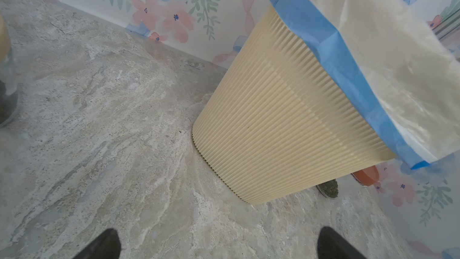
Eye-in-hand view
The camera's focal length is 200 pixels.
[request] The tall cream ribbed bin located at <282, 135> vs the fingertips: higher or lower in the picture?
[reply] higher
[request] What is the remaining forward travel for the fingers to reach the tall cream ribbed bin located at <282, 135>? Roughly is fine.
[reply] 155 millimeters
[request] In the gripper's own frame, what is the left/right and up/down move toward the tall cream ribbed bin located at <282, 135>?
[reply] 79 millimeters to the right / 41 millimeters down
